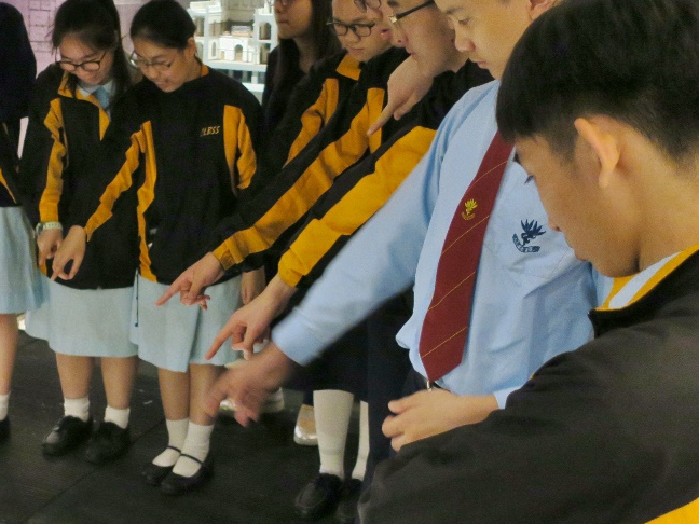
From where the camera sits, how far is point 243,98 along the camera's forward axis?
10.3 feet

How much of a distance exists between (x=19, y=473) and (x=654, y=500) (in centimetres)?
277

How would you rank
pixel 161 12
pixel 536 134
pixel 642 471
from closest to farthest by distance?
1. pixel 642 471
2. pixel 536 134
3. pixel 161 12

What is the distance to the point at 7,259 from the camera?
3279 mm

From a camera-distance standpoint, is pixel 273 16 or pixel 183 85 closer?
pixel 183 85

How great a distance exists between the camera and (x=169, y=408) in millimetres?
3291

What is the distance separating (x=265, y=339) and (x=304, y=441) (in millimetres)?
1822

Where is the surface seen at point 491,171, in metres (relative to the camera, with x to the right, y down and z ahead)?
(0.20, -0.13, 1.63)

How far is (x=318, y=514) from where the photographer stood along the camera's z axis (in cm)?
311

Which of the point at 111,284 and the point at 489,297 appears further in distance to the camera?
the point at 111,284

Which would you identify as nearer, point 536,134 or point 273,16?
point 536,134

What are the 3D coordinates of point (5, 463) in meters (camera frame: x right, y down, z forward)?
(-1.08, 0.64, 3.31)

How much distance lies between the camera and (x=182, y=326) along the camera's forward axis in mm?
3183

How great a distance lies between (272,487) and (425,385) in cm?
151

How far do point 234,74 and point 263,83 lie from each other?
182 millimetres

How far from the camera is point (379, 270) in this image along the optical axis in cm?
181

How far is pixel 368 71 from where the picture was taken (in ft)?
8.69

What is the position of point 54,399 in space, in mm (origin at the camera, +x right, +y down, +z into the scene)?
(-1082, 506, 3875)

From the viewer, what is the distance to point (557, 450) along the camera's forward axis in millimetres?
812

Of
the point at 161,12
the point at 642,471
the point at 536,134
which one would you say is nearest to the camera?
the point at 642,471

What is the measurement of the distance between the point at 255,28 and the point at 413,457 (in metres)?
3.33

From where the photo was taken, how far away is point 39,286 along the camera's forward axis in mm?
3399

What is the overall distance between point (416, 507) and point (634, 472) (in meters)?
0.17
